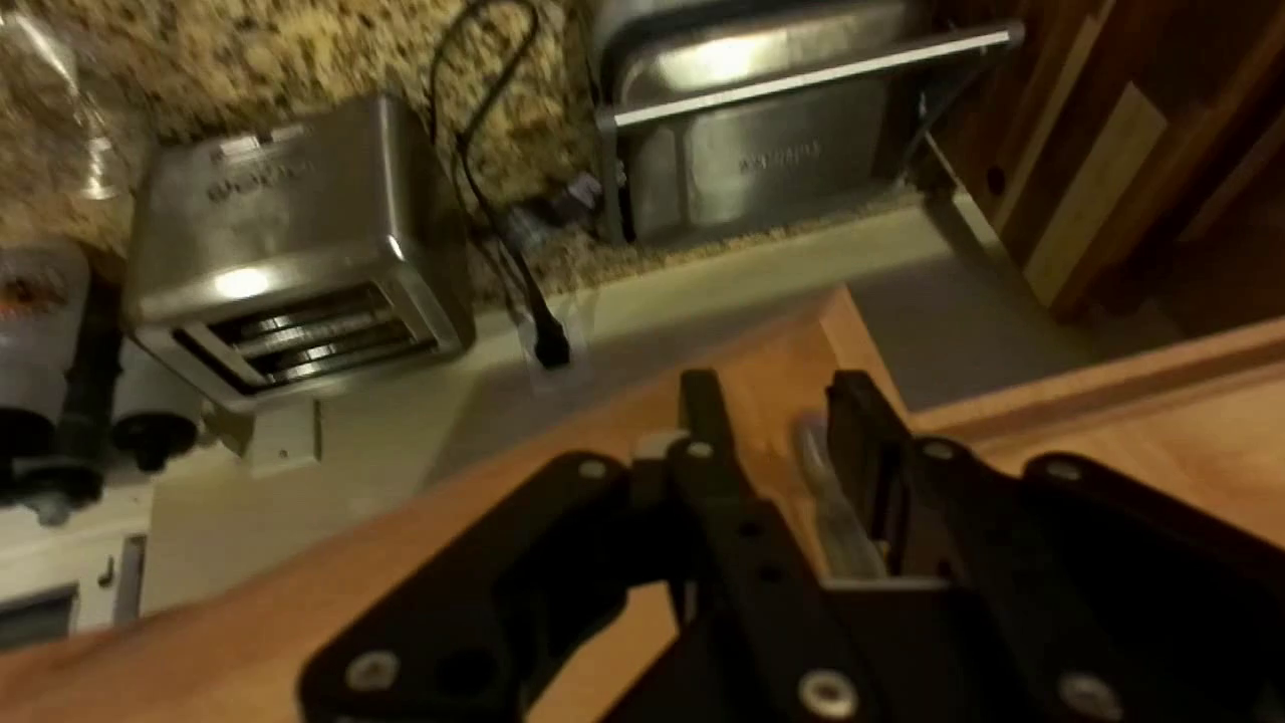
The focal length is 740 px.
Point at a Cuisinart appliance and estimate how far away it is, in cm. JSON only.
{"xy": [296, 279], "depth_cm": 58.9}
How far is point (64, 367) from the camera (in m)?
0.687
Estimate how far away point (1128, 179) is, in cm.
57.0
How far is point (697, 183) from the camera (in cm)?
67.3
